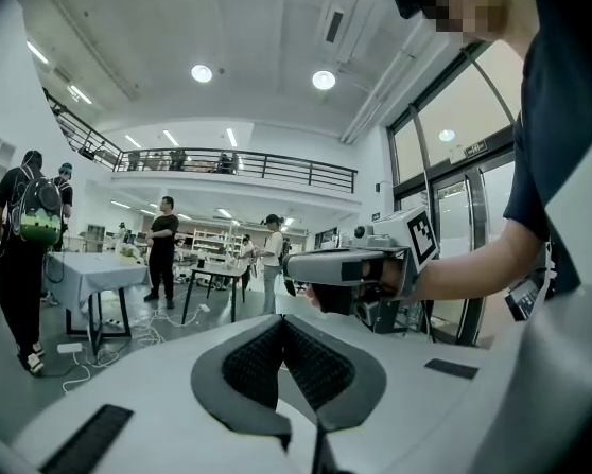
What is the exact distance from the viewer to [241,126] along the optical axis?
5430 millimetres

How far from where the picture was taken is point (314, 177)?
4.947 metres

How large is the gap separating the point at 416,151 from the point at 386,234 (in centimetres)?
460.3

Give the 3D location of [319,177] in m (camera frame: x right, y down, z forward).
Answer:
(0.779, -1.904, 4.975)

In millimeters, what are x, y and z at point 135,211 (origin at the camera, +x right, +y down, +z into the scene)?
(-8546, -1370, 6200)

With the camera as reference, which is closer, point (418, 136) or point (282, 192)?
point (418, 136)

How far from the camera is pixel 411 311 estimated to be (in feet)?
9.122

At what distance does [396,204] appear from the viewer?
375.7 centimetres

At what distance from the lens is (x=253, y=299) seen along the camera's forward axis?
3.647 metres

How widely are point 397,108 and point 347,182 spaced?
8.701 feet

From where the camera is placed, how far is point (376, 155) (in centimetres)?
410.7

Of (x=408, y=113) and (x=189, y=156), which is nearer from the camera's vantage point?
(x=408, y=113)

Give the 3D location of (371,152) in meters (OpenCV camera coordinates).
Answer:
(2.310, -2.535, 4.316)

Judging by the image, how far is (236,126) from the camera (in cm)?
543.7

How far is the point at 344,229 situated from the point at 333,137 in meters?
3.392

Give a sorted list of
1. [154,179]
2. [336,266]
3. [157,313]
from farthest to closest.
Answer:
[154,179]
[157,313]
[336,266]

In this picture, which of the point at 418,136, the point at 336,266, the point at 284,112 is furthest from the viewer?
the point at 284,112

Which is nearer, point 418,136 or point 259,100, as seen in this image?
point 418,136

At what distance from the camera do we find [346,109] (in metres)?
4.516

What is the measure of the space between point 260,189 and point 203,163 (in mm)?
2188

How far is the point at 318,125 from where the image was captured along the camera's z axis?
5.003m

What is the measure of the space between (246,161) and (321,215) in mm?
3160

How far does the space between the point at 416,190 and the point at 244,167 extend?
186.13 inches
